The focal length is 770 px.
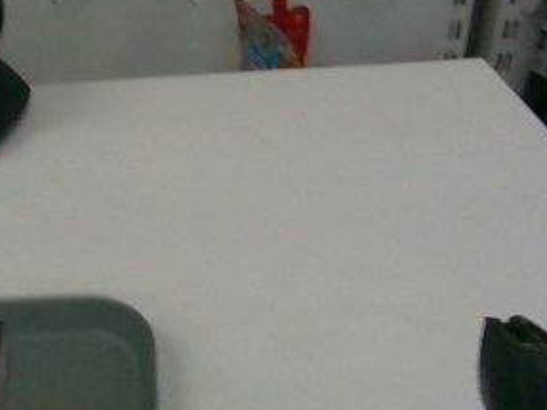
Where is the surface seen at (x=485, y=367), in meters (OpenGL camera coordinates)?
(0.028, -0.021, -0.107)

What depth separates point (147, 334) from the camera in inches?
13.63

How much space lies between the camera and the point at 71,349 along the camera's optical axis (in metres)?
0.35

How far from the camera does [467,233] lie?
453mm

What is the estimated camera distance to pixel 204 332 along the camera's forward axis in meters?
0.38

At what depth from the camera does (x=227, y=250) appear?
430mm

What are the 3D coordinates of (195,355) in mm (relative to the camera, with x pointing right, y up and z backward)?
(-38, -71, -364)

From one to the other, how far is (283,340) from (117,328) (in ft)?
0.26

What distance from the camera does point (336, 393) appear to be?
0.35 meters

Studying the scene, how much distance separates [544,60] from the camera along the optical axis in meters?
1.09

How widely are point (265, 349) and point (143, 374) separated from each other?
62mm

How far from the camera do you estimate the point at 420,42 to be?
110.7 cm

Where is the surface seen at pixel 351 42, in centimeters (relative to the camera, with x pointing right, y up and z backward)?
(10.7, 22.9, -108.6)

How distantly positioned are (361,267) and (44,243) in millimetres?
178

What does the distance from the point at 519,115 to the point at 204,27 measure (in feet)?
1.88

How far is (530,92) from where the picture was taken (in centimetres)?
113.9
